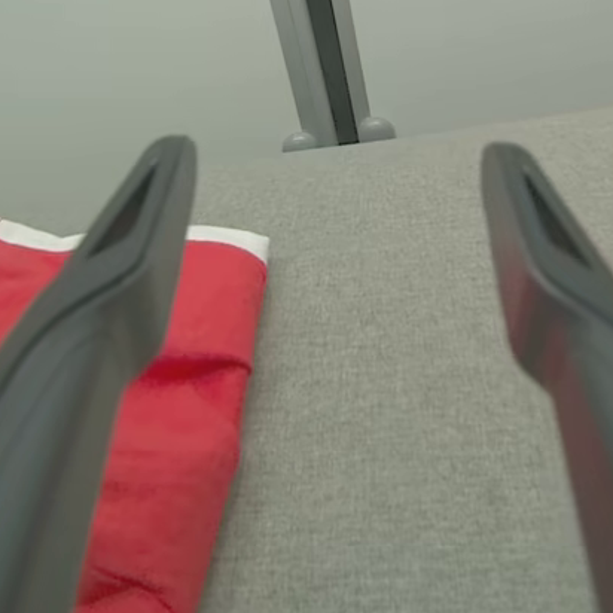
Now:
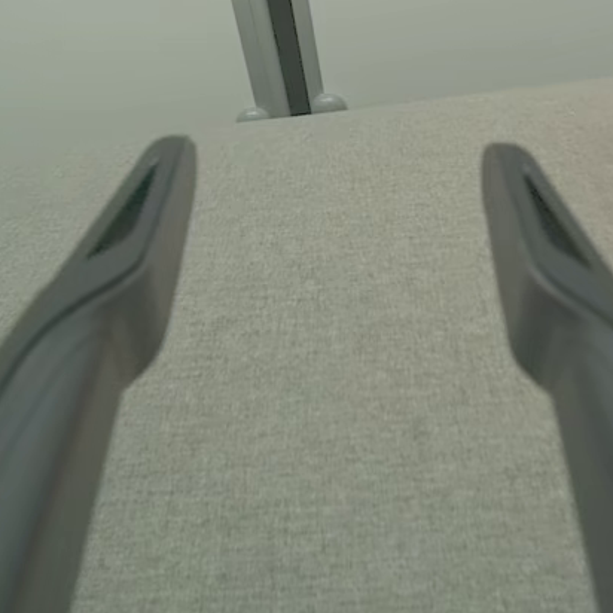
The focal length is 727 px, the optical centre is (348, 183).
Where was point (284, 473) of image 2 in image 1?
[353, 540]
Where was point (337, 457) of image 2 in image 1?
[407, 522]
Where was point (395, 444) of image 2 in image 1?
[469, 508]
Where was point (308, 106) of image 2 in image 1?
[356, 133]
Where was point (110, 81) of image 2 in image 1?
[157, 108]
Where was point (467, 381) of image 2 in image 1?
[543, 438]
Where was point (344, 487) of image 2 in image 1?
[417, 556]
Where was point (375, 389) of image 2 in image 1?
[445, 445]
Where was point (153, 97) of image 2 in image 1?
[199, 123]
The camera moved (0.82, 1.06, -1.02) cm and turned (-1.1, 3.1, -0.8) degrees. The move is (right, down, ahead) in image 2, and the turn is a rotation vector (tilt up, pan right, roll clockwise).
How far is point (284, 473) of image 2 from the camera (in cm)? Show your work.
Same point in image 1: (353, 540)
Lens distortion: small
Without the rotation = (353, 540) rotated by (1.1, -3.1, 0.8) degrees = (309, 523)
Parallax in y = 523 - 473 = 50 px
Pixels from centre = 523 - 183 = 340 px
Depth = (focal length * move down - pixels from centre * move ahead) / parallax = (727 * 1.06 - 340 * (-1.02)) / 50 = (770.62 - (-346.8)) / 50 = 1117.42 / 50 = 22.3 cm
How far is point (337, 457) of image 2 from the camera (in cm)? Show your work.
Same point in image 1: (407, 522)
Lens distortion: small
Without the rotation = (407, 522) rotated by (1.1, -3.1, 0.8) degrees = (363, 505)
Parallax in y = 505 - 457 = 48 px
Pixels from centre = 505 - 183 = 322 px
Depth = (focal length * move down - pixels from centre * move ahead) / parallax = (727 * 1.06 - 322 * (-1.02)) / 48 = (770.62 - (-328.44)) / 48 = 1099.06 / 48 = 22.9 cm
